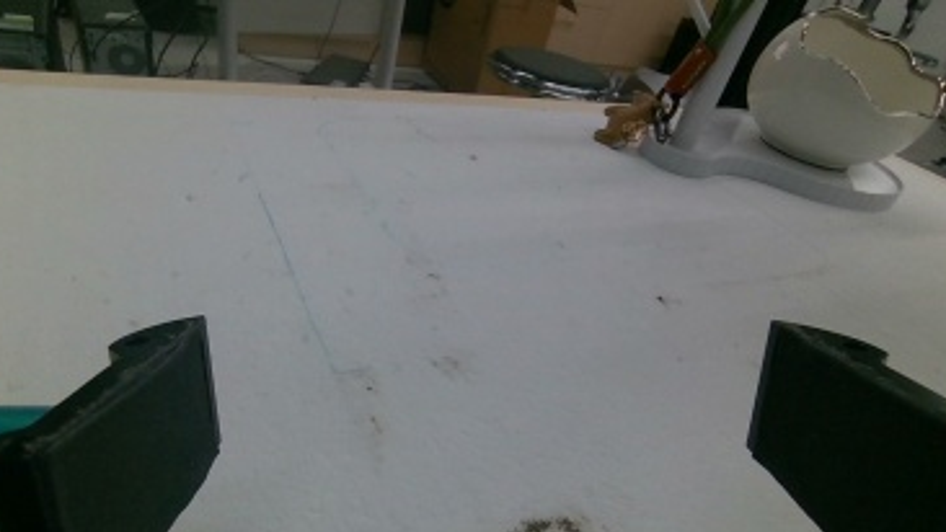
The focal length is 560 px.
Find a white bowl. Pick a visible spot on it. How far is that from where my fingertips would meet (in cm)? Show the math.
Where the fingertips would meet: at (477, 340), depth ≈ 11.2 cm
White bowl: at (843, 96), depth ≈ 40.6 cm
Ahead = object depth - fingertip depth = 40.6 - 11.2 = 29.4 cm
Right of the fingertips ≈ 29.6 cm
Down from the fingertips ≈ -16.1 cm
Straight-line distance = √(ahead² + right² + down²) = √(29.4² + 29.6² + (-16.1)²) = 44.7 cm
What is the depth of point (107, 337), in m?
0.185
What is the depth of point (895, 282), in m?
0.343
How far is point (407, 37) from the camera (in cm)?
253.5
